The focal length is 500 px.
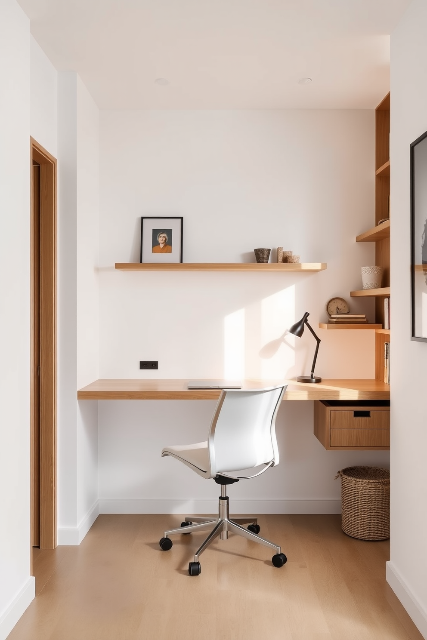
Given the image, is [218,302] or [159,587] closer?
[159,587]

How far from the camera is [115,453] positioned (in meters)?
3.44

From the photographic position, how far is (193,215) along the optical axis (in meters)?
3.42

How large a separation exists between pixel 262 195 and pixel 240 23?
121 centimetres

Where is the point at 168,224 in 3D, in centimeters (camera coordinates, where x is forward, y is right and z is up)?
(339, -31, 65)

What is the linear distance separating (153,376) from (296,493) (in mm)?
1263

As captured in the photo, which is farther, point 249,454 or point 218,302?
point 218,302

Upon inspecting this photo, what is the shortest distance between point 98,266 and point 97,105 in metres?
1.07

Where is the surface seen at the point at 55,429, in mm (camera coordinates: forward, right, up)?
(2859, -903, -624)

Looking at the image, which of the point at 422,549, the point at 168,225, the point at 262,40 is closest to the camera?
the point at 422,549

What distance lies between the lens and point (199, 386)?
9.91 feet

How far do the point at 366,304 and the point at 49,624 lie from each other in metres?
2.57

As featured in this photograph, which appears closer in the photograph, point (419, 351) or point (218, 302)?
point (419, 351)

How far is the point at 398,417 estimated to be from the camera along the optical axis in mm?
2422

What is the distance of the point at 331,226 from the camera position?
3.41 m

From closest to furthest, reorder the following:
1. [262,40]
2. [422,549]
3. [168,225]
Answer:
[422,549] → [262,40] → [168,225]

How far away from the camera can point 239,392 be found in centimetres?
245

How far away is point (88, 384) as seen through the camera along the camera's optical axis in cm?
316

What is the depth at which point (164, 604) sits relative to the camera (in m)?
2.27

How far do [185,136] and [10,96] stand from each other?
1498 mm

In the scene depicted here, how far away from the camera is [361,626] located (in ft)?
6.97

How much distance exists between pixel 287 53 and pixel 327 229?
1.18 metres

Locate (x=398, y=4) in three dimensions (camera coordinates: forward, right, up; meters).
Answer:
(2.23, 0.83, 1.41)
